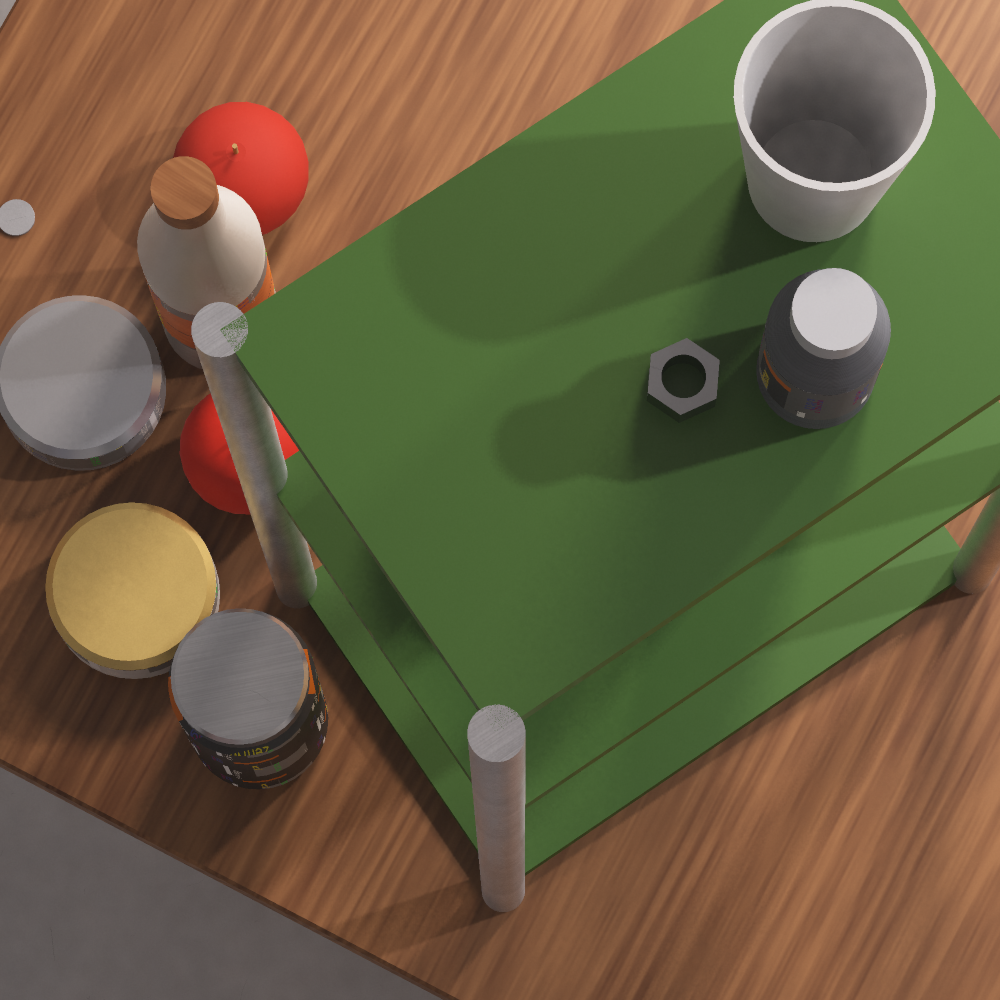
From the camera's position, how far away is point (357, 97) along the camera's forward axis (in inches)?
81.24

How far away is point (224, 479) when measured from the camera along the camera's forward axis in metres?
1.97

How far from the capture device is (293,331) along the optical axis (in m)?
1.50

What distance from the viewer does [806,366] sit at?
1.42 meters

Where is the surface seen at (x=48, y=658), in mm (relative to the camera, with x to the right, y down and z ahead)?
(-228, 80, 2003)

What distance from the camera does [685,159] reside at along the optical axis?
59.43 inches

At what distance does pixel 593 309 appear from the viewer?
149.7 centimetres

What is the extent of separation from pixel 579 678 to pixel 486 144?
0.64 m

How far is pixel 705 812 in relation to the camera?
198.5cm

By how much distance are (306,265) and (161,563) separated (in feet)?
0.59

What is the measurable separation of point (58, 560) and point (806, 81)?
2.076 ft

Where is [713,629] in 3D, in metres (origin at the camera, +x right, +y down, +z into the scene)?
(0.093, 0.056, 1.732)

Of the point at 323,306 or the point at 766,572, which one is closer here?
the point at 323,306

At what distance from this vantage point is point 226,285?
189.2 centimetres

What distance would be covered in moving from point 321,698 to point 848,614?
0.27 metres

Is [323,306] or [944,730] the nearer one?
[323,306]
